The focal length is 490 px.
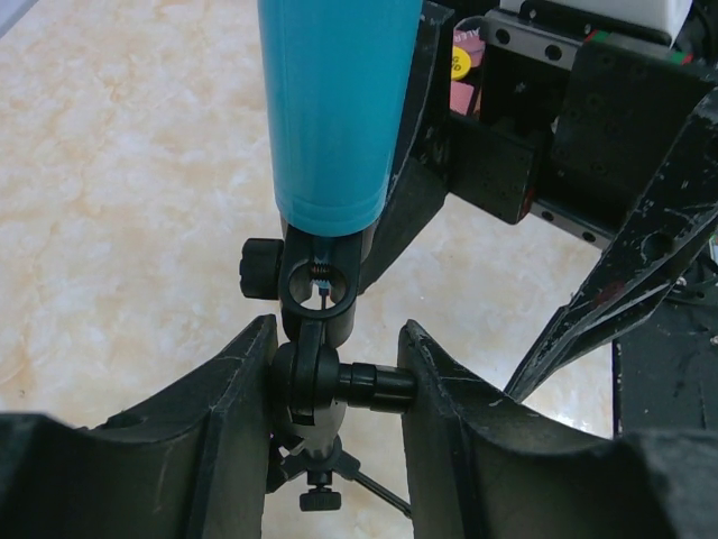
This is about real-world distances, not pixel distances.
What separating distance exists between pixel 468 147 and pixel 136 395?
29.8 centimetres

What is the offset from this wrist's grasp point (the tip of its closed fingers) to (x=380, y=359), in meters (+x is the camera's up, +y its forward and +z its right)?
(-0.052, 0.238, 0.024)

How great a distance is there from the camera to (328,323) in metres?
0.13

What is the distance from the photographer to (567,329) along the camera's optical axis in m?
0.17

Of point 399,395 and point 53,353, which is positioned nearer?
point 399,395

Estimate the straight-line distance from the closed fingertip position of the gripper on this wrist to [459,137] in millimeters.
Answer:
117

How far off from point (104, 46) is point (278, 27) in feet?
1.91

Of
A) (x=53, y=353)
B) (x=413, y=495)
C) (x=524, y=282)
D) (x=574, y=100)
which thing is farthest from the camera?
(x=524, y=282)

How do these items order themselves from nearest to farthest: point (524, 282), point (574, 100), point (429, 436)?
1. point (429, 436)
2. point (574, 100)
3. point (524, 282)

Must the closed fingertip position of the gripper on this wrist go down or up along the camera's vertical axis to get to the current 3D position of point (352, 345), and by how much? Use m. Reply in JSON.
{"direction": "down", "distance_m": 0.041}

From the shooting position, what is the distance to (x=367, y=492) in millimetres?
337

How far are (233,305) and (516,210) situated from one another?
0.837ft

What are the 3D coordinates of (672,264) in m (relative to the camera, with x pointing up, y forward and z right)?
(0.002, 0.158, 0.099)

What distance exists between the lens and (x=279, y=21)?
0.300 feet

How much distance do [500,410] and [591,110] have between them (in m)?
0.13

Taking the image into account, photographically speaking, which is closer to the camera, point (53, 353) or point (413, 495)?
point (413, 495)

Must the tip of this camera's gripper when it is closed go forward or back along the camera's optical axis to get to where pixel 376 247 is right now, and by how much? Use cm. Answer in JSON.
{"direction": "forward", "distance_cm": 6.4}

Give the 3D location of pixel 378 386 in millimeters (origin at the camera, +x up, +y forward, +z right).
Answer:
(-28, 117, 5)

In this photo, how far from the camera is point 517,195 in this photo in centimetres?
21.9

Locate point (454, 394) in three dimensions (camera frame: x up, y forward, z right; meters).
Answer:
(-0.023, 0.089, 0.017)

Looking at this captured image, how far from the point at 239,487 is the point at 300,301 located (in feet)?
0.18

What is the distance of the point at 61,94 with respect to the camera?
51.0 centimetres

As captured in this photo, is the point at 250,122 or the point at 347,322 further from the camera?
the point at 250,122

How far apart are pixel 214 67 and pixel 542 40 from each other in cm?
46.7

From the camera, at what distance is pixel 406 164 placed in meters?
0.20

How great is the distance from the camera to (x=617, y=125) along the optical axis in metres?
0.16

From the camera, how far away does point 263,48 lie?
10.0cm
